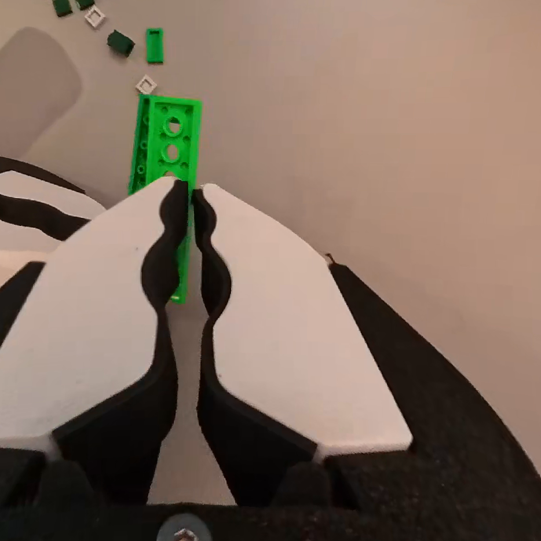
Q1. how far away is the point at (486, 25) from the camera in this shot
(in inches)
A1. about 8.6 inches

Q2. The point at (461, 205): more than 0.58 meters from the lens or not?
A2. no

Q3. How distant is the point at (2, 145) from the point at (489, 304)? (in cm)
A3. about 25.4 centimeters

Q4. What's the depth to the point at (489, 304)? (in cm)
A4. about 24.3 centimeters

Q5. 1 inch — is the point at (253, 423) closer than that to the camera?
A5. no

